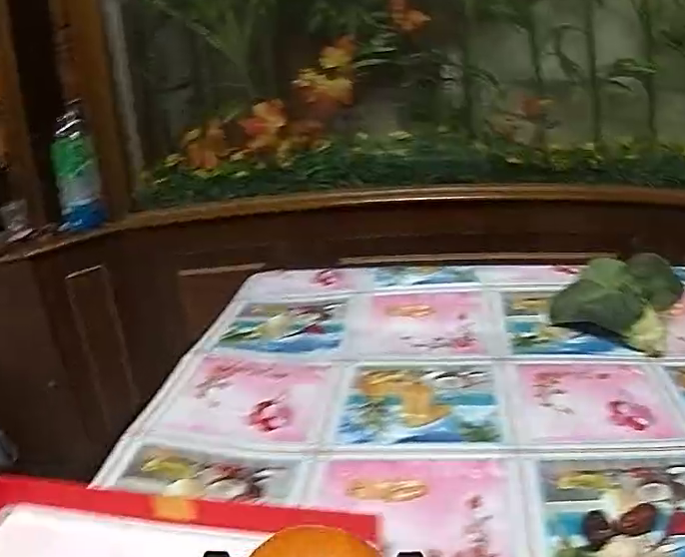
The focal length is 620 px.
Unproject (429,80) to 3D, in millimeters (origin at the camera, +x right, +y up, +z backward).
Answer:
(206, 477, -1406)

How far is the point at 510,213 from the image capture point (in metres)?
1.379

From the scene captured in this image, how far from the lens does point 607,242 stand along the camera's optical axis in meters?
1.364

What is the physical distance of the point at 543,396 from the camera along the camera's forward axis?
18.90 inches

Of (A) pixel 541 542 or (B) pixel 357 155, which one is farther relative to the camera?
(B) pixel 357 155

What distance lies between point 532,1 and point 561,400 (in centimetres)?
117.5

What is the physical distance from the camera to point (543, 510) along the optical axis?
34.8cm

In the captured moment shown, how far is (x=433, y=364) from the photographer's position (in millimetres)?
549

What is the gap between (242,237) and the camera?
1475mm

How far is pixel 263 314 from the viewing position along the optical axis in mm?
680

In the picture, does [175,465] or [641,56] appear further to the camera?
[641,56]

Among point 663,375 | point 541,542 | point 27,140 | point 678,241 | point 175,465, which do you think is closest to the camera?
point 541,542

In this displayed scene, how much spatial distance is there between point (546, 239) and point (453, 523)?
1.141 m

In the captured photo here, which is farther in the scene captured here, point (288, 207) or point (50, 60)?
point (50, 60)

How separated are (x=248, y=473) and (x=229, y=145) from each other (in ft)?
3.907

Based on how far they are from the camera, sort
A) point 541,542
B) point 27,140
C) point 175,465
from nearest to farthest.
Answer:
1. point 541,542
2. point 175,465
3. point 27,140

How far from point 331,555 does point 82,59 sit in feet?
5.182

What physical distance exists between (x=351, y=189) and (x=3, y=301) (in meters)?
0.931

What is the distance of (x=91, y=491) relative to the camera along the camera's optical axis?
345mm

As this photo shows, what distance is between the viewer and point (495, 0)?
4.337 feet

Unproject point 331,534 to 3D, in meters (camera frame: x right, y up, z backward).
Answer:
(-0.002, -0.045, -0.102)

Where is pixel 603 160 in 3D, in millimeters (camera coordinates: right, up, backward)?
(625, 309, -1387)

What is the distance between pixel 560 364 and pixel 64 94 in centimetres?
157.3
